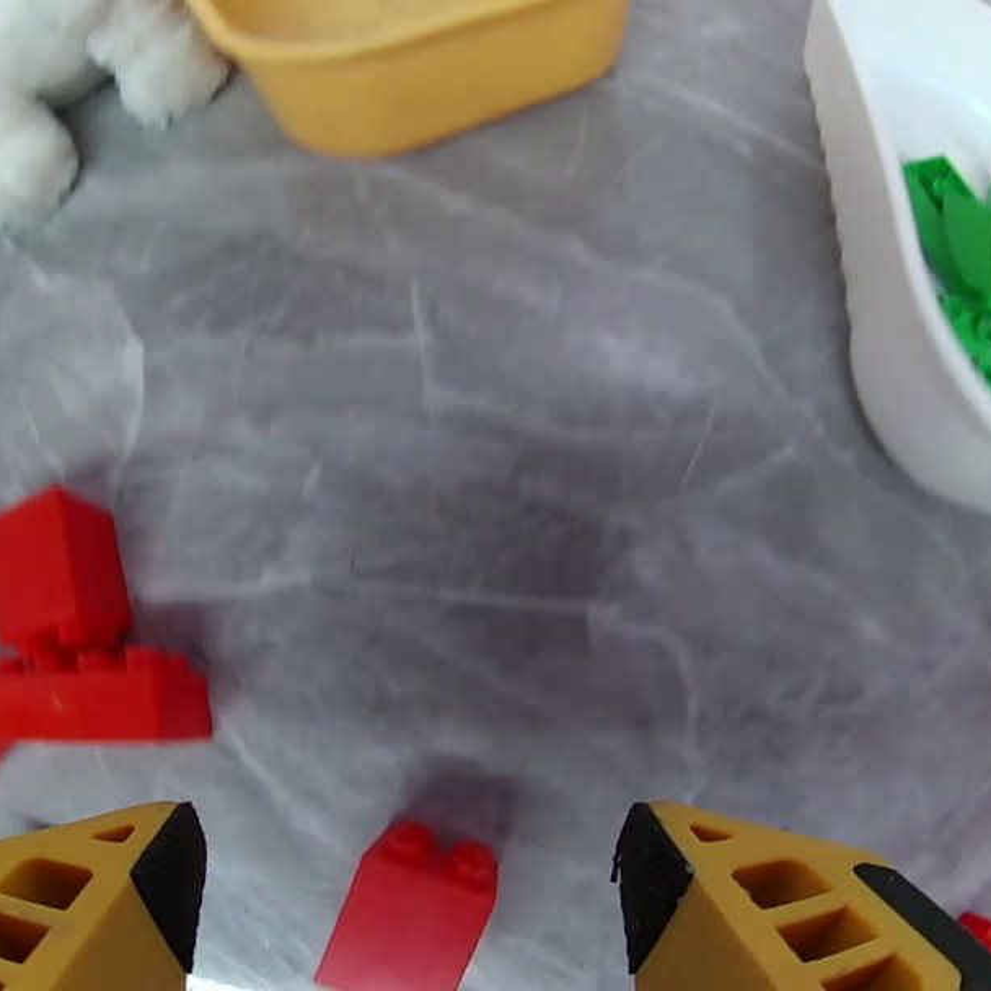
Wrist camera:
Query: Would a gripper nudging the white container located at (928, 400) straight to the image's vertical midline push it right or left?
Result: left
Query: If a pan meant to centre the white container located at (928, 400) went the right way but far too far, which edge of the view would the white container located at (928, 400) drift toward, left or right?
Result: left
